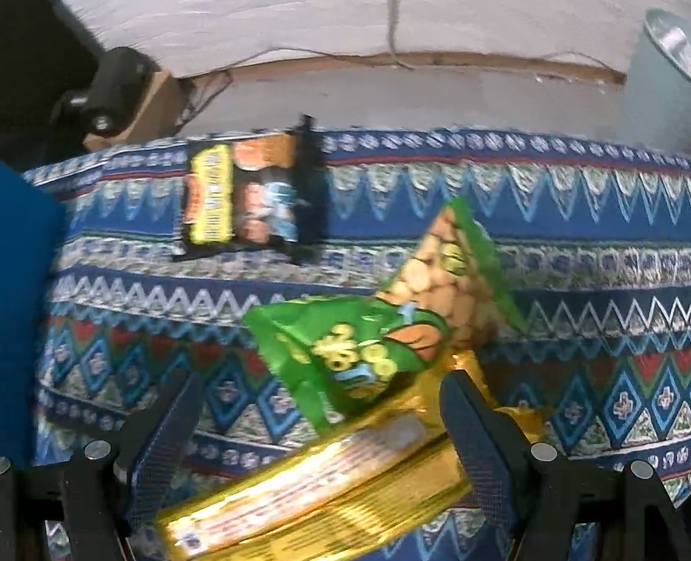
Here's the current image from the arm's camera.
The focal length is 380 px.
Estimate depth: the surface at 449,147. 21.7 cm
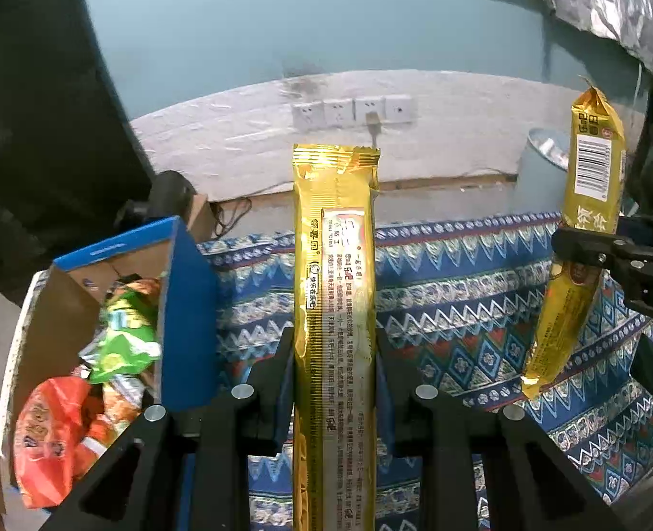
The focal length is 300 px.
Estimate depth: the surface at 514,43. 51.4 cm
